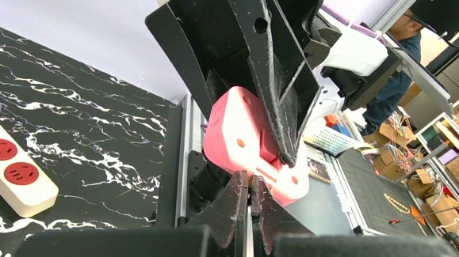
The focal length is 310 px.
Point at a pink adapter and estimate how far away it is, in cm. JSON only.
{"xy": [240, 144], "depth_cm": 15.8}
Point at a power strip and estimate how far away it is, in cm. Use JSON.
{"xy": [27, 188], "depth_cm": 39.2}
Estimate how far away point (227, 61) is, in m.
0.208
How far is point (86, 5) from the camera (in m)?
0.633
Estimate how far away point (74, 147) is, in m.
0.506
